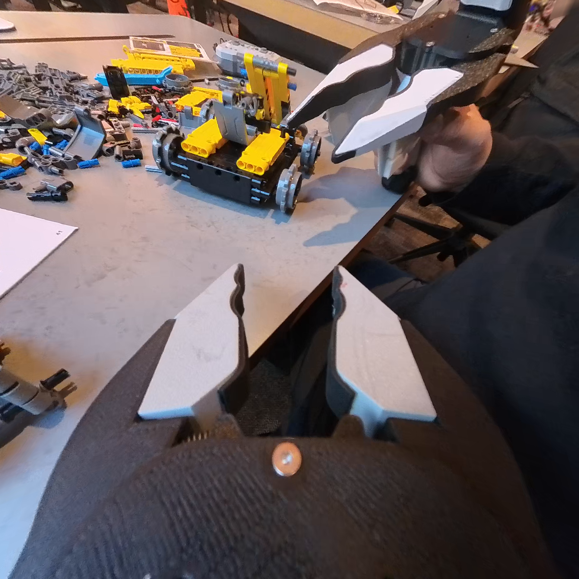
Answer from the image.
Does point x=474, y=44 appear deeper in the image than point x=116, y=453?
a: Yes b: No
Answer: a
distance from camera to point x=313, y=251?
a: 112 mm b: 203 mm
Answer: b
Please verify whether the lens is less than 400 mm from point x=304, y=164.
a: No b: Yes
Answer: b
